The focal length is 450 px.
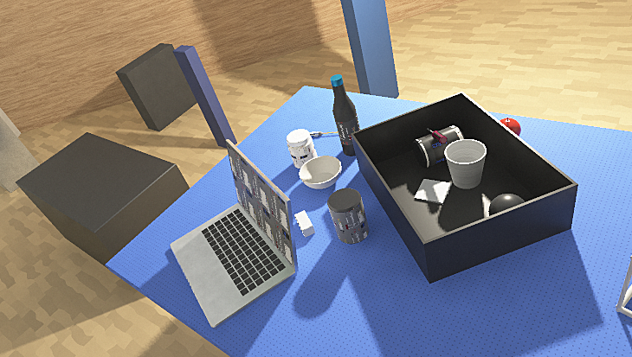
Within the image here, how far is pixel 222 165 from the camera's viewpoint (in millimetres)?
1368

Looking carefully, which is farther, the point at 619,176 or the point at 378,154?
the point at 378,154

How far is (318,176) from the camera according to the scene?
1.207 m

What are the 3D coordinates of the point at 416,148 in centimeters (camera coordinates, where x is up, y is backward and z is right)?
(7.5, -110.9, 24.7)

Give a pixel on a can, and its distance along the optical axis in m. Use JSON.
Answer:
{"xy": [433, 149], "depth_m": 1.082}

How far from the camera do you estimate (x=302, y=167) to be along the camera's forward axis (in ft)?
3.915

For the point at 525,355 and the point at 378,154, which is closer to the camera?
the point at 525,355

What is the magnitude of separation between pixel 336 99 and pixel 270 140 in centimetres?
33.5

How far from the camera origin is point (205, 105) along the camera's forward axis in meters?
2.677

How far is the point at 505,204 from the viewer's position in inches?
35.06

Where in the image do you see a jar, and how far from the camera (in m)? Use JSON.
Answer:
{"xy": [300, 147], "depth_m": 1.200}

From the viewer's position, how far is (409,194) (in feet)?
3.529

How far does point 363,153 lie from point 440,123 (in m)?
0.256

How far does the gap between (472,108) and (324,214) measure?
1.455ft

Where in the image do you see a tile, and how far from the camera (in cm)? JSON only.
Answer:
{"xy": [433, 191], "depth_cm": 105.6}

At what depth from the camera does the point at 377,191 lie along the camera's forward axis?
104.8 centimetres

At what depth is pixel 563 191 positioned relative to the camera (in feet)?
2.704

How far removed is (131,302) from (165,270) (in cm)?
117.3

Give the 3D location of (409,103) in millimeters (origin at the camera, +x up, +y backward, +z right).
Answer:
(229, -1369, 282)

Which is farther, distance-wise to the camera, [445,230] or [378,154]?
[378,154]
